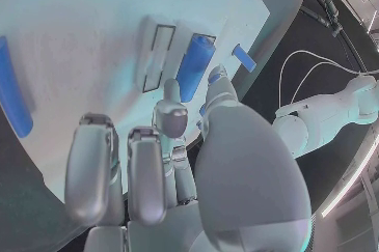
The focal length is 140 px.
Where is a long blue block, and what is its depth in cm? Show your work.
Location: (193, 65)
Opposite edges: (181, 63), (203, 72)
Size in the image = √((203 − 181)² + (72 − 63)²) = 24 px
True size ≈ 2.4 cm
Depth = focal length × true size ÷ size in the image = 140 × 2.4 ÷ 24 = 14.0 cm
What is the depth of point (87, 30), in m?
0.06
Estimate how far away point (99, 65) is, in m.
0.08
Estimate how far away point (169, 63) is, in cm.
12.6
